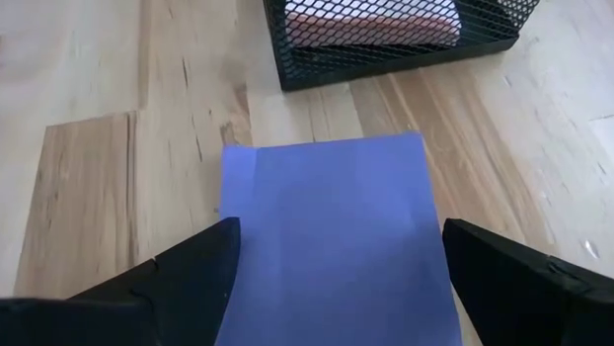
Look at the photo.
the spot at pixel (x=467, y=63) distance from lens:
14.0 centimeters
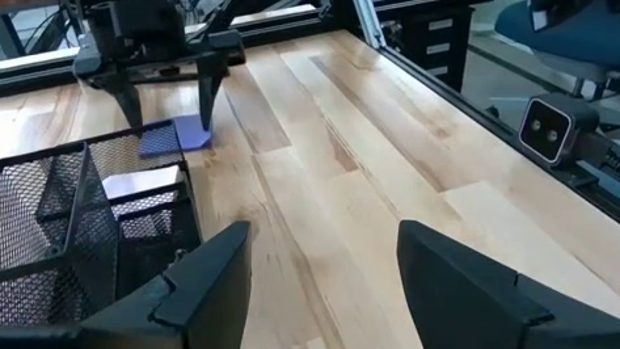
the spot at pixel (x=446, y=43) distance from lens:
76.9 centimeters
